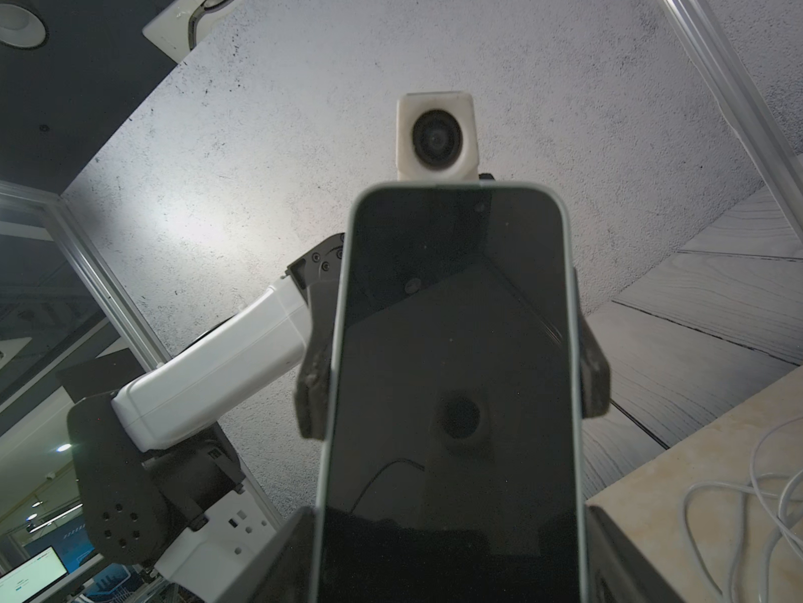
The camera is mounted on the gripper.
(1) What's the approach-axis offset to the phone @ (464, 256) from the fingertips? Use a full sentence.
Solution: The fingertips would come level with the phone @ (464, 256) after a forward move of 2.5 cm.
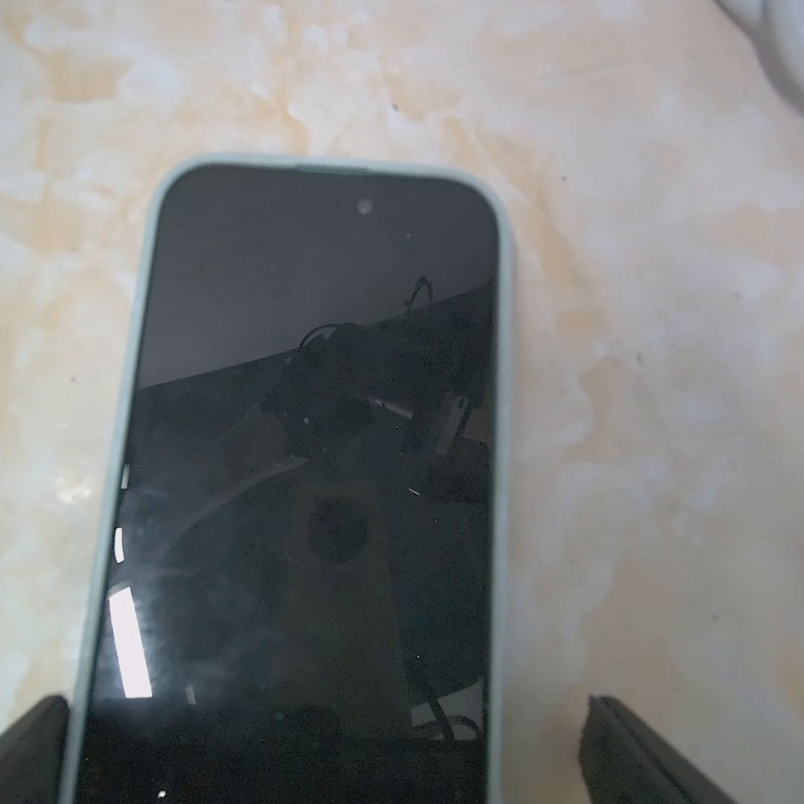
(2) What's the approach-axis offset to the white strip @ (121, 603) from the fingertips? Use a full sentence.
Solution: The fingertips would come level with the white strip @ (121, 603) after a forward move of 0.6 cm.
